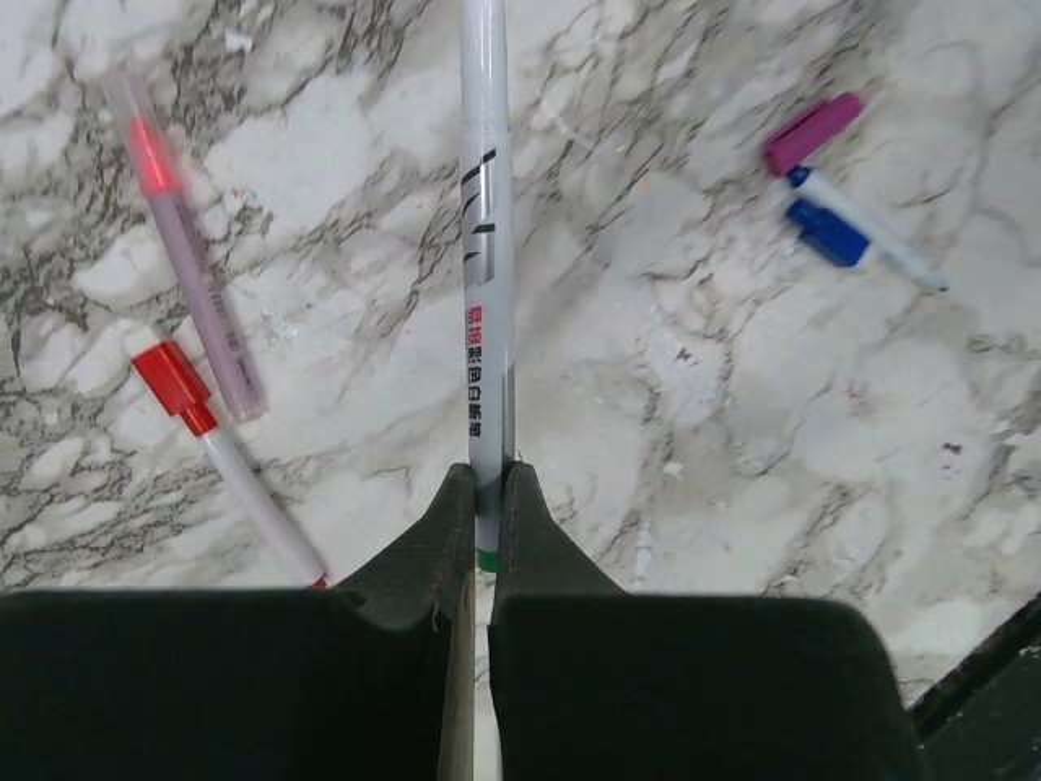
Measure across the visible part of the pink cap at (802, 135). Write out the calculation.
Physical span ≈ 4.3 cm
Opposite edges: (766, 164), (854, 94)
Span in pixels = sqrt((854 - 766)^2 + (164 - 94)^2) = 112 px
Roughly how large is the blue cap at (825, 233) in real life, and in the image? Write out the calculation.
Physical span ≈ 3.5 cm
Opposite edges: (789, 207), (861, 258)
Span in pixels = sqrt((861 - 789)^2 + (258 - 207)^2) = 88 px
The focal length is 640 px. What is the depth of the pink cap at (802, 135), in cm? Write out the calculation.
Distance = focal length * physical span / span in pixels = 640 * 4.3 / 112 = 24.6 cm
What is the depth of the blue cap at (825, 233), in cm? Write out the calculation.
Distance = focal length * physical span / span in pixels = 640 * 3.5 / 88 = 25.5 cm
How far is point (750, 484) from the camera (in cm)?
26.9
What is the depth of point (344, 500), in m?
0.243
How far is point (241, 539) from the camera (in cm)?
23.9
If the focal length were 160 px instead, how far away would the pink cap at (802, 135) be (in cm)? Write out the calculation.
Distance = focal length * physical span / span in pixels = 160 * 4.3 / 112 = 6.1 cm
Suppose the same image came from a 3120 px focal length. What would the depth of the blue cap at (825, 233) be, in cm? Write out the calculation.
Distance = focal length * physical span / span in pixels = 3120 * 3.5 / 88 = 124.1 cm
